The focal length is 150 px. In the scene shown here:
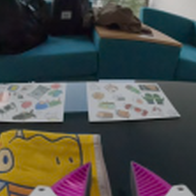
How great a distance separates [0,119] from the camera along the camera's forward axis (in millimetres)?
281

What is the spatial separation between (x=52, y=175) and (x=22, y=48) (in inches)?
28.04

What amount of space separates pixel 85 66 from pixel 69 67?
77 mm

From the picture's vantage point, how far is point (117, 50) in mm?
705

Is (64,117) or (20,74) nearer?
(64,117)

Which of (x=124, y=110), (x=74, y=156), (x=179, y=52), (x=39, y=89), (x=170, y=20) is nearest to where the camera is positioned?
(x=74, y=156)

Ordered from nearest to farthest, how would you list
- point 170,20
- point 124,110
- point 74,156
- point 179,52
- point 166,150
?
point 74,156
point 166,150
point 124,110
point 179,52
point 170,20

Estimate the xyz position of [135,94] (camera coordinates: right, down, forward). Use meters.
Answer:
(0.094, -0.009, 0.384)

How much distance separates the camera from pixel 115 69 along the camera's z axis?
0.755m

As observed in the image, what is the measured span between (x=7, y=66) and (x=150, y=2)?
100.63 inches

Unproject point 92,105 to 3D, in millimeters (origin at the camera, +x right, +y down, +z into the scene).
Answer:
(-12, 15, 338)

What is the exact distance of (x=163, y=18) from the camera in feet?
3.881

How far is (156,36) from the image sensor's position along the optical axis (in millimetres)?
785

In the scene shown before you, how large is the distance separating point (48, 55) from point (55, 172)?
607 mm

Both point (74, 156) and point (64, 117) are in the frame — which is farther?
point (64, 117)

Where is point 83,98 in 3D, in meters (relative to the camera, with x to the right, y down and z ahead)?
(-0.033, 0.000, 0.358)

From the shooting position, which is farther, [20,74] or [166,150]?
[20,74]

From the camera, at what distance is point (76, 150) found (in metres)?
0.211

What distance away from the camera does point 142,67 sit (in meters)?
0.765

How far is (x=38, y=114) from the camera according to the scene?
0.999 feet

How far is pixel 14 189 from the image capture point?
149 mm

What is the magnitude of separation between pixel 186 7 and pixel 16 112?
1991mm

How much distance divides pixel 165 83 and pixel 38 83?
373 mm
